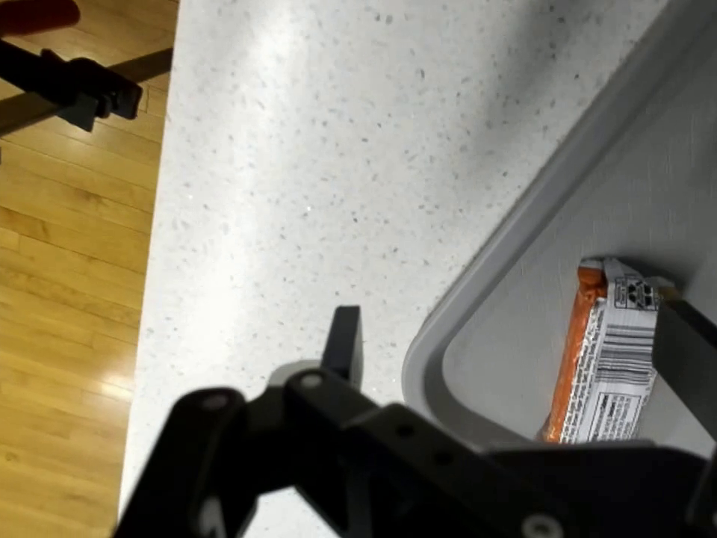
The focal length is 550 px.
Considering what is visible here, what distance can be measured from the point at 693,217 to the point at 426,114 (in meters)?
0.124

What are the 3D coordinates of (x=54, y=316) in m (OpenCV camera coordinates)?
(-0.806, 0.126, 1.536)

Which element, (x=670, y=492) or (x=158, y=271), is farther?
(x=158, y=271)

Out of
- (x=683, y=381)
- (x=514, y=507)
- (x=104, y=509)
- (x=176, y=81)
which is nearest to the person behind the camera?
(x=514, y=507)

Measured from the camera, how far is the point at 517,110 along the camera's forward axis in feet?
0.711

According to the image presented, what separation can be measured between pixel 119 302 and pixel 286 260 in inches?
52.78

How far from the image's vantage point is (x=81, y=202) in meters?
1.333

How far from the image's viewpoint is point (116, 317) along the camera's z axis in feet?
4.932

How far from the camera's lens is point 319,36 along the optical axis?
21.5cm

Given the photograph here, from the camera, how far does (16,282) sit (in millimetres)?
1492

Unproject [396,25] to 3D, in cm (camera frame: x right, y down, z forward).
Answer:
(1.5, -9.4, 20.8)

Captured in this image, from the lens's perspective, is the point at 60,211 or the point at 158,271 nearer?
the point at 158,271

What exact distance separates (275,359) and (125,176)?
111.2 centimetres

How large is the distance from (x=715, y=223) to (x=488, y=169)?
0.101 metres

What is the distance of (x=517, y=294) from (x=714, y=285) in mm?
89

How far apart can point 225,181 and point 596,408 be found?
7.97 inches

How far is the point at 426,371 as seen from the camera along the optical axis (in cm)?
27.3

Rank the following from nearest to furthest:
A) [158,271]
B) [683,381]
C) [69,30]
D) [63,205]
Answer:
[683,381] < [158,271] < [69,30] < [63,205]

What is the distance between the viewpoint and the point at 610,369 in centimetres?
23.8

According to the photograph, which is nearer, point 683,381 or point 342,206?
point 683,381

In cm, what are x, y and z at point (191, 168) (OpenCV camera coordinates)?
(-7.5, -4.6, 25.4)

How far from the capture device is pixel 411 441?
87mm

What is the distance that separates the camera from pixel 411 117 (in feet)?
0.739
